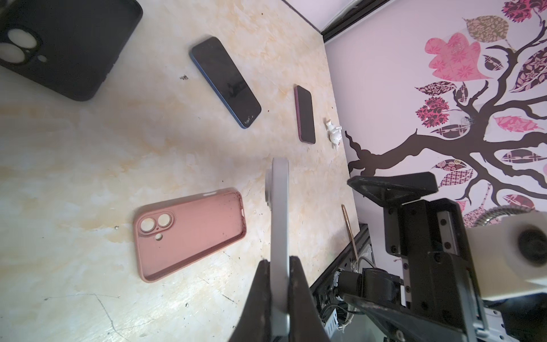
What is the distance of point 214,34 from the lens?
34.3cm

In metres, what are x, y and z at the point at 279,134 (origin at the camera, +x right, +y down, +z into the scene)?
(0.006, -0.061, 0.436)

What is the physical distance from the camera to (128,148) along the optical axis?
223 millimetres

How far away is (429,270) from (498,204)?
0.575 metres

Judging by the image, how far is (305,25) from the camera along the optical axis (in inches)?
24.93

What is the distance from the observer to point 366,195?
0.215m

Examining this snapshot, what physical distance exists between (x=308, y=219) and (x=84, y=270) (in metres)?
0.386

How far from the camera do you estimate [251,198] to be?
0.347 metres

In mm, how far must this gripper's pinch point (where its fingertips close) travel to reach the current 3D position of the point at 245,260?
248

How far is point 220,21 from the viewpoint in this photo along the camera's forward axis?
14.10 inches

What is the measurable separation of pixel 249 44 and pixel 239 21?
4.4cm

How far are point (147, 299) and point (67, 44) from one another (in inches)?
10.49

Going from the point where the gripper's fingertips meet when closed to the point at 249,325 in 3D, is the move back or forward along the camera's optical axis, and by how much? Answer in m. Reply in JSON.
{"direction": "back", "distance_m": 0.037}

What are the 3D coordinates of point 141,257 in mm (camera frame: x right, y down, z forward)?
(-153, 99, 215)

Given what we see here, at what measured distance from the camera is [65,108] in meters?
0.190

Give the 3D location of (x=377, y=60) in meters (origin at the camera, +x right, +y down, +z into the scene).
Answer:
(0.355, -0.340, 0.675)

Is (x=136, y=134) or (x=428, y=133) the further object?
(x=428, y=133)

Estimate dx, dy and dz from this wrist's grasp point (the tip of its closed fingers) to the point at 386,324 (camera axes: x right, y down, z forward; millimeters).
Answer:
(97, 82, 73)

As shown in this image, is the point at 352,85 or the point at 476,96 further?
the point at 352,85

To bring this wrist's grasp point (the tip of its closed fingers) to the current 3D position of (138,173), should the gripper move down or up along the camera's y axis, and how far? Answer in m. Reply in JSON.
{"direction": "up", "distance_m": 0.039}

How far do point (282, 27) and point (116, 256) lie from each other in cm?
57.1

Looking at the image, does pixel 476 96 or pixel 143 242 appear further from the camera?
pixel 476 96

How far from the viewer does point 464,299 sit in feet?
0.475

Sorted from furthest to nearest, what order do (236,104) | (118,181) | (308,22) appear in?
1. (308,22)
2. (236,104)
3. (118,181)

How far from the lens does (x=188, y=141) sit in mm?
276

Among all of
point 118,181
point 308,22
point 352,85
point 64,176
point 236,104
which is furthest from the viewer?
point 352,85

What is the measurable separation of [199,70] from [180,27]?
0.205 feet
